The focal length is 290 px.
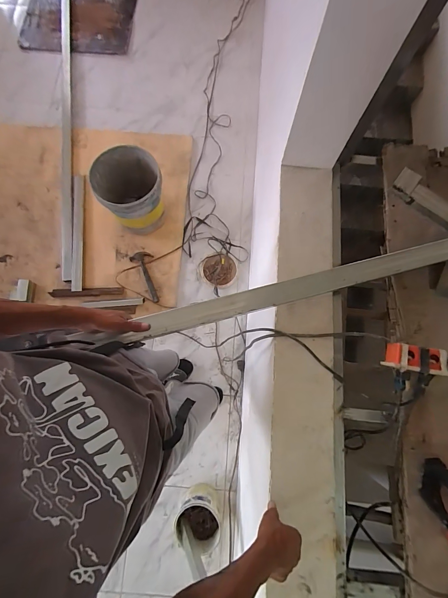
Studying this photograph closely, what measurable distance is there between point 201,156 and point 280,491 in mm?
1594

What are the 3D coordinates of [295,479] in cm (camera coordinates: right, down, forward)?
(15.3, 38.4, 61.5)

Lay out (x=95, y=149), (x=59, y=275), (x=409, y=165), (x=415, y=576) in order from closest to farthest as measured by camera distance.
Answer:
(x=415, y=576)
(x=409, y=165)
(x=59, y=275)
(x=95, y=149)

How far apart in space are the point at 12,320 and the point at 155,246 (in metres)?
1.050

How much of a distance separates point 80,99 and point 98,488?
1866 millimetres

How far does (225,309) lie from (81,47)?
2.101m

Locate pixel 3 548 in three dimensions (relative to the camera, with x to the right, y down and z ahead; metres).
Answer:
(-0.142, 0.160, 0.186)

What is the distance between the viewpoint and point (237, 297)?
2.127 feet

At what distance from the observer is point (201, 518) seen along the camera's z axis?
110.6 centimetres

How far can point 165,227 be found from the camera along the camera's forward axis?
1.526 meters

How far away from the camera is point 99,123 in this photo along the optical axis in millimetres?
1699

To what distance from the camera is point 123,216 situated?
51.29 inches

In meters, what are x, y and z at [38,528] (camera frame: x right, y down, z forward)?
(-0.137, 0.170, 0.214)

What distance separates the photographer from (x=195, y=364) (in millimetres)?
1362

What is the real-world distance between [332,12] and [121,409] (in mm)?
704

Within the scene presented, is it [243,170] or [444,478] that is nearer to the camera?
[444,478]

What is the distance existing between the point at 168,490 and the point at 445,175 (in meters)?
1.507

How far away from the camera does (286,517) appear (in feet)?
1.918

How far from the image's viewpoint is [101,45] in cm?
176.3

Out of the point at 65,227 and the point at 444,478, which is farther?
the point at 65,227

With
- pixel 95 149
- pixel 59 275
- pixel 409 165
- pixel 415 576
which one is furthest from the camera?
pixel 95 149

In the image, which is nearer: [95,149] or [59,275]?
[59,275]

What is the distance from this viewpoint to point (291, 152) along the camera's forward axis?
73.8cm
